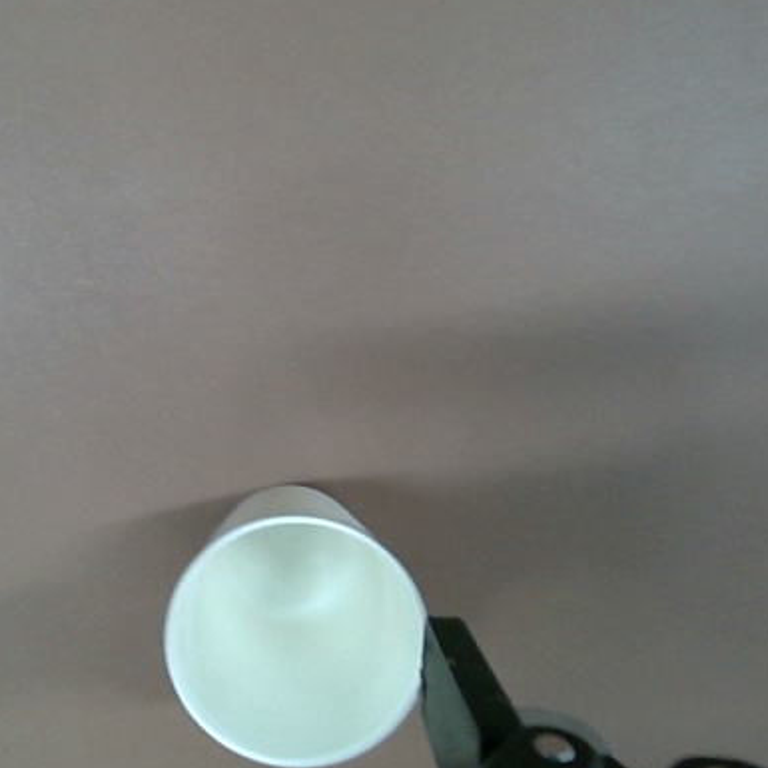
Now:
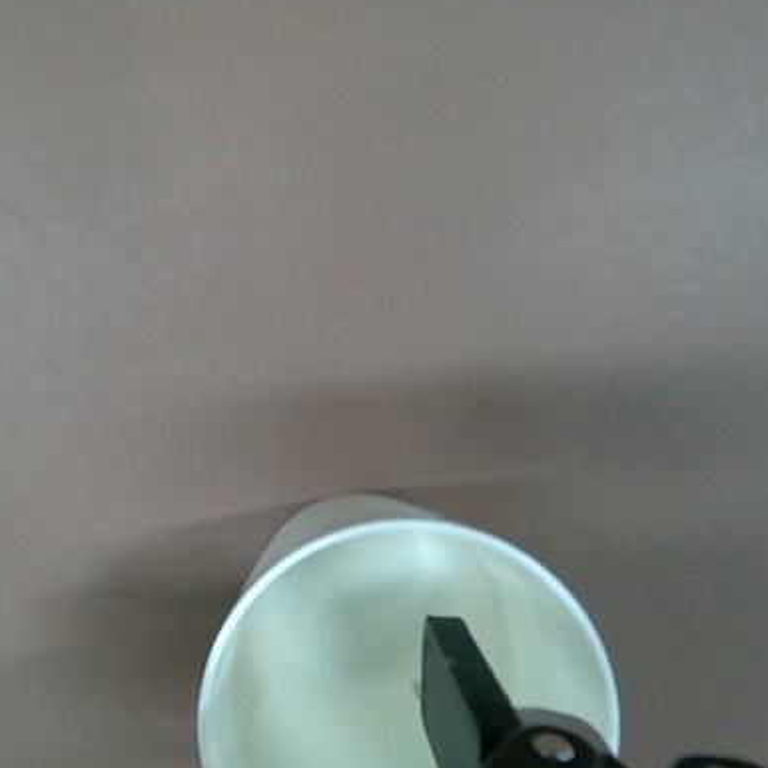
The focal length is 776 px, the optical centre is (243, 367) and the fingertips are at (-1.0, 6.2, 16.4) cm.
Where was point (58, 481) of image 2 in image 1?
[68, 480]
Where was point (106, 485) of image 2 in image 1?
[103, 481]
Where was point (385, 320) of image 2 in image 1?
[308, 355]
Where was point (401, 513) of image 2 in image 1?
[315, 510]
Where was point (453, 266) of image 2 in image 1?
[359, 312]
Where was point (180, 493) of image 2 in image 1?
[158, 485]
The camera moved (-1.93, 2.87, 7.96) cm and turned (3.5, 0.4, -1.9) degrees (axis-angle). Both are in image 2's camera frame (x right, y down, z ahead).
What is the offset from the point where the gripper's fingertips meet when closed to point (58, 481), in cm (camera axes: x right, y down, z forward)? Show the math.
Match in image 1: (68, 480)
Lens distortion: small
Corrected for the turn = (68, 480) rotated by (-3.5, -0.4, 1.9) degrees = (56, 523)
Parallax in y = 523 − 481 = 42 px
Pixels from centre = 523 − 367 = 156 px
Depth = (focal length × move down − pixels from centre × move ahead) / parallax = (776 × 2.87 − 156 × 7.96) / 42 = (2227.12 − 1241.76) / 42 = 985.36 / 42 = 23.5 cm
Right of the camera = (x − centre x) × depth / focal length = (58 − 243) × 23.5 / 776 = -5.6 cm
Down from the camera = (y − centre y) × depth / focal length = (481 − 367) × 23.5 / 776 = 3.5 cm
From the fingertips = (right, down, depth) − fingertips = (-5.6, 3.5, 23.5) − (-1.0, 6.2, 16.4) = (-4.6, -2.7, 7.1) cm
Is that point where the fingertips would close? no
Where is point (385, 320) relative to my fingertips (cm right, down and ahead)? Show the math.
Match in image 1: (308, 355)
Lens distortion: small
Corrected for the turn = (308, 355) rotated by (-3.5, -0.4, 1.9) degrees = (302, 404)
Parallax in y = 404 − 320 = 84 px
Pixels from centre = 404 − 367 = 37 px
Depth = (focal length × move down − pixels from centre × move ahead) / parallax = (776 × 2.87 − 37 × 7.96) / 84 = (2227.12 − 294.52) / 84 = 1932.6 / 84 = 23.0 cm
Right of the camera = (x − centre x) × depth / focal length = (385 − 243) × 23.0 / 776 = 4.2 cm
Down from the camera = (y − centre y) × depth / focal length = (320 − 367) × 23.0 / 776 = -1.4 cm
From the fingertips = (right, down, depth) − fingertips = (4.2, -1.4, 23.0) − (-1.0, 6.2, 16.4) = (5.2, -7.6, 6.6) cm
Is that point where the fingertips would close? no
